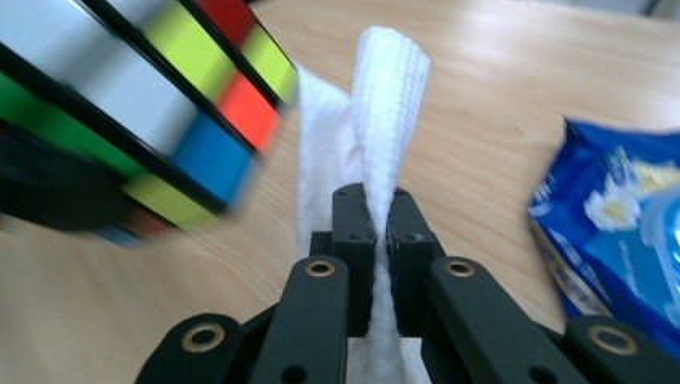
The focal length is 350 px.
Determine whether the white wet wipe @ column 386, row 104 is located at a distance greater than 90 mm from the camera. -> Yes.
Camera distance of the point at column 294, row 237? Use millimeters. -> Approximately 216 mm.
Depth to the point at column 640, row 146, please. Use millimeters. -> Approximately 201 mm.
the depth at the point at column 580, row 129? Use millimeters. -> Approximately 211 mm.
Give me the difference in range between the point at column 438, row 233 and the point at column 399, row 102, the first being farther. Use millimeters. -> Approximately 84 mm.
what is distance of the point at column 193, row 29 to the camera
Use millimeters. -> Approximately 64 mm.
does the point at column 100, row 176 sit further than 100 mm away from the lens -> No.
